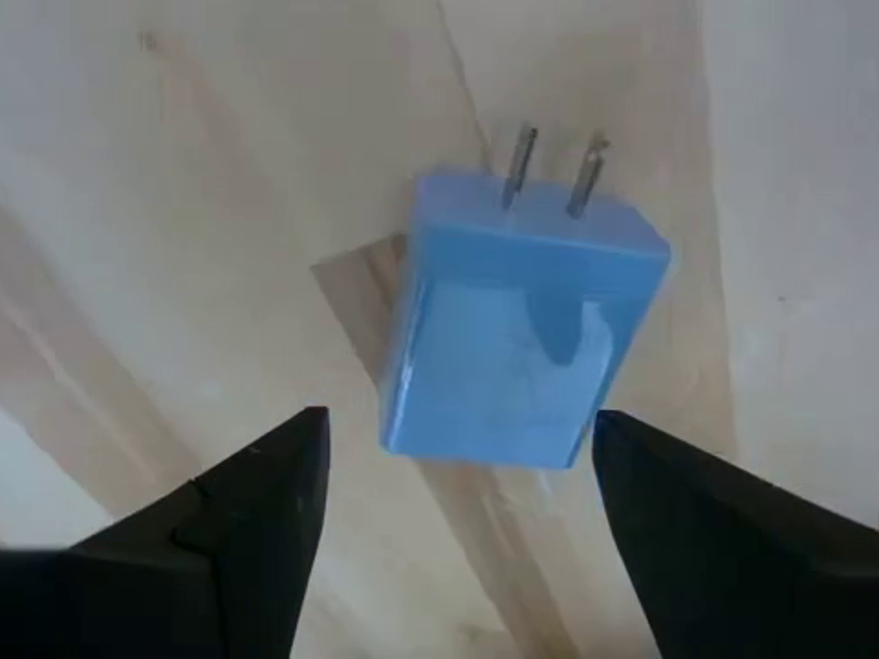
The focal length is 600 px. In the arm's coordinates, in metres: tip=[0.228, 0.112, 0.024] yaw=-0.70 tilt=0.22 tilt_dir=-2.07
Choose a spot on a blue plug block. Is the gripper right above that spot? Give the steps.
Blue plug block: pixel (530, 282)
Where the gripper would land: (457, 396)
Gap right in the image ≈ 0.011 m
Gap up in the image ≈ 0.025 m
Image right, in the arm's axes = (cos(yaw), sin(yaw)) = (cos(-0.70), sin(-0.70)) = (0.765, -0.644)
Image up, in the arm's axes = (-sin(yaw), cos(yaw)) = (0.644, 0.765)
Move = gap right × image right + gap up × image up = 0.011 × (0.765, -0.644) + 0.025 × (0.644, 0.765) = (0.025, 0.012) m
New position = tip + move = (0.228, 0.112) + (0.025, 0.012) = (0.253, 0.124) m
Distance to move = √(0.025² + 0.012²) = 0.028 m
Lined up (within 0.02 m)? 0.028 ≥ 0.02, so no
